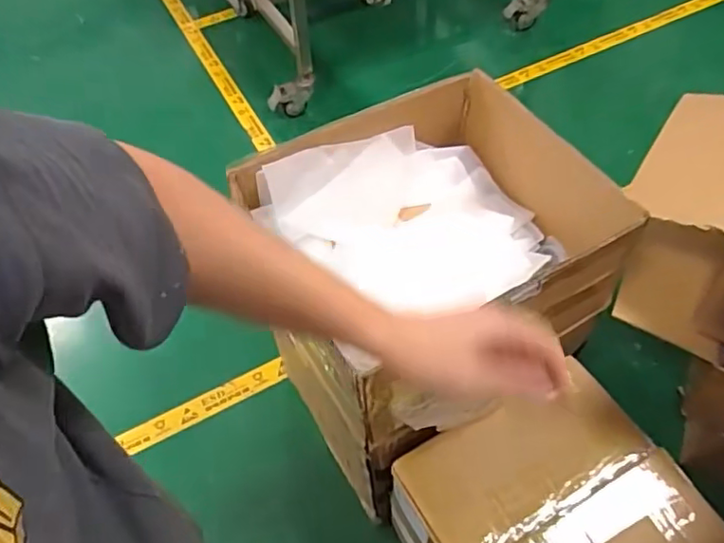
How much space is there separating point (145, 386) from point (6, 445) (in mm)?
1001

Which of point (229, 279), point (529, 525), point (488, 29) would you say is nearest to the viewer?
point (229, 279)

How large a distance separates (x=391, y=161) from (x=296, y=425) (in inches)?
20.50

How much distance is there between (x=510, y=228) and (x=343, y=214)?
9.54 inches

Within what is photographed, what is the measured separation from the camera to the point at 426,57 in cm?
205.2

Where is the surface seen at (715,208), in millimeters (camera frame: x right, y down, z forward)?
(553, -99, 940)

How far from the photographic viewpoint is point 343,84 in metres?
2.014

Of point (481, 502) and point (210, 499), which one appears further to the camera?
point (210, 499)

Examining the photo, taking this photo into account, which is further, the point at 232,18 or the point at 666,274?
the point at 232,18

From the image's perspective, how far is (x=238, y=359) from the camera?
1.185 meters

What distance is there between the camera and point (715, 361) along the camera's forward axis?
845 mm

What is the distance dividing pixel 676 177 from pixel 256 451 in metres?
0.845

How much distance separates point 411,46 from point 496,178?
130.9cm

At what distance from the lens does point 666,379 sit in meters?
1.141

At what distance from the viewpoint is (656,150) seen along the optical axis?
0.959 metres

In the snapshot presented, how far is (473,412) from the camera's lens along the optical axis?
0.787m

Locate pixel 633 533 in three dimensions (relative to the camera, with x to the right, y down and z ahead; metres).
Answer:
(0.321, 0.309, 0.713)

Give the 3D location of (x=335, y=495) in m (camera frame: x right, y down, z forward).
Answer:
(-0.045, 0.381, 1.024)

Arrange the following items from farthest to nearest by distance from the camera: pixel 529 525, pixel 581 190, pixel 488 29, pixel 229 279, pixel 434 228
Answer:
pixel 488 29 → pixel 434 228 → pixel 581 190 → pixel 529 525 → pixel 229 279

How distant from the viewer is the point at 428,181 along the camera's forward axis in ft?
2.956

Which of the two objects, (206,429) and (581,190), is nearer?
(581,190)

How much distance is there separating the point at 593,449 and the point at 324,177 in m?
0.506

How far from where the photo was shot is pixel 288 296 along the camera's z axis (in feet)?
1.303
